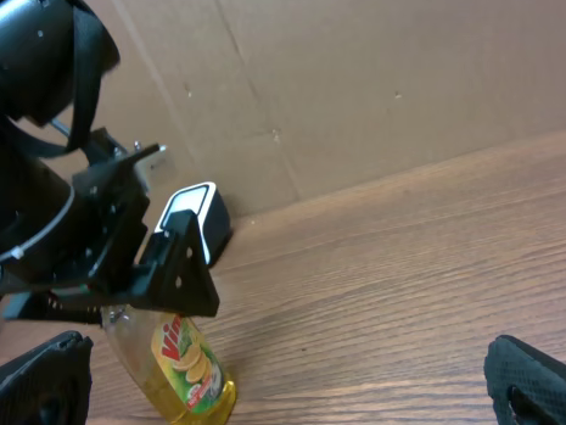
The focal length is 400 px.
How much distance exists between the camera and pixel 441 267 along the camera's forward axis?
382 millimetres

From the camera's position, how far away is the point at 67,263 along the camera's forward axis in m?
0.225

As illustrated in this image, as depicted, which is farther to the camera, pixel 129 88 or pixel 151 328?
pixel 129 88

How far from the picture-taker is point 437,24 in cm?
50.3

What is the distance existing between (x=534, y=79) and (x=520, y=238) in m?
0.267

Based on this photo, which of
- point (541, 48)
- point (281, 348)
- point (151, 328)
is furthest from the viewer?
point (541, 48)

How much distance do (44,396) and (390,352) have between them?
0.936 ft

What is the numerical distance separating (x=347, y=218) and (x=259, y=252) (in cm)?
13.2

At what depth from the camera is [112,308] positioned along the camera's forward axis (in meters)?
0.279

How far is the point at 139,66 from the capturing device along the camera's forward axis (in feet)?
2.001

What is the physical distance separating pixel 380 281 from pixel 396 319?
0.058 meters

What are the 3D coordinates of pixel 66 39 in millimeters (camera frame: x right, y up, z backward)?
(-104, 83, -192)

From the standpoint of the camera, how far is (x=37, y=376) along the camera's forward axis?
0.077 metres

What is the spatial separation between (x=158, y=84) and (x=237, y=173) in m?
0.184

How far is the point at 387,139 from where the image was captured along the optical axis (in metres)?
0.587

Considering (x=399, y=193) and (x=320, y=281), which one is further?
(x=399, y=193)

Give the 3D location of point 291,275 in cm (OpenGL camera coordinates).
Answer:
(1.1, -7.6, -47.3)

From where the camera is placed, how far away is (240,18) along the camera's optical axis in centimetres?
54.8

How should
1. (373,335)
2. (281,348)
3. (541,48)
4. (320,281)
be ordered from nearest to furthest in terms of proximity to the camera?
1. (373,335)
2. (281,348)
3. (320,281)
4. (541,48)

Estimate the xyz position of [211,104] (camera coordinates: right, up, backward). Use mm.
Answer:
(-111, 168, -616)

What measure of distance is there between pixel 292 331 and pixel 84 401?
1.001ft

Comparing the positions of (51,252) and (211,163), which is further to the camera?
(211,163)

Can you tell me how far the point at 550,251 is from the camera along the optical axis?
0.342m
